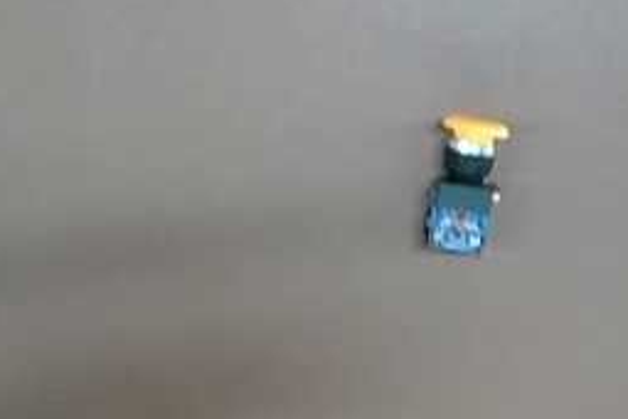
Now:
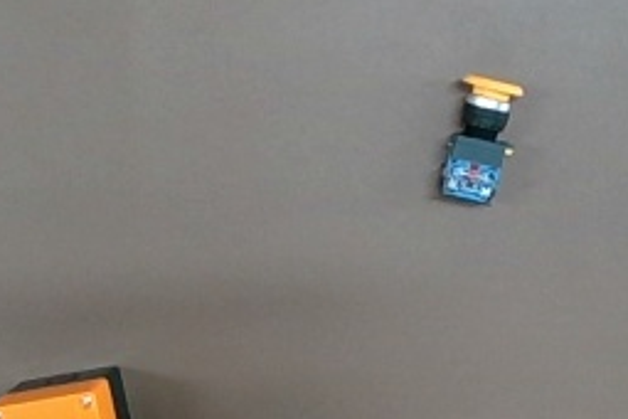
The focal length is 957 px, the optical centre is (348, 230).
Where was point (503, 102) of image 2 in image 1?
[487, 146]
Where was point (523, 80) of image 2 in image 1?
[507, 118]
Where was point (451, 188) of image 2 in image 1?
[438, 240]
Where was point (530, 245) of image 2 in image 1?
[526, 289]
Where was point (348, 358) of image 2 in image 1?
out of view
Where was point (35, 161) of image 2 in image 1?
out of view
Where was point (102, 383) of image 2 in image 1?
out of view
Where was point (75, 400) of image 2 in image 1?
out of view
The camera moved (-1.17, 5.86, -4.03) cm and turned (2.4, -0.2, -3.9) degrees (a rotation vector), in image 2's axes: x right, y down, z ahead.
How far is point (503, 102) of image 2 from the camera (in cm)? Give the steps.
In image 1: (487, 146)
Lens distortion: small
With the camera's turn undone = (487, 146) rotated by (-2.4, 0.2, 3.9) degrees = (494, 196)
Shift in y = 196 - 102 = 94 px
Pixels from centre = 196 - 230 = -34 px
Depth = (focal length × move down - pixels from centre × move ahead) / shift = (957 × 5.86 - (-34) × (-4.03)) / 94 = (5608.02 - 137.02) / 94 = 5471 / 94 = 58.2 cm
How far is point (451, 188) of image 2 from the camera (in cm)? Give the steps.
In image 1: (438, 240)
Lens distortion: small
With the camera's turn undone = (438, 240) rotated by (-2.4, 0.2, 3.9) degrees = (439, 286)
Shift in y = 286 - 188 = 98 px
Pixels from centre = 286 - 230 = 56 px
Depth = (focal length × move down - pixels from centre × move ahead) / shift = (957 × 5.86 - 56 × (-4.03)) / 98 = (5608.02 - (-225.68)) / 98 = 5833.7 / 98 = 59.5 cm
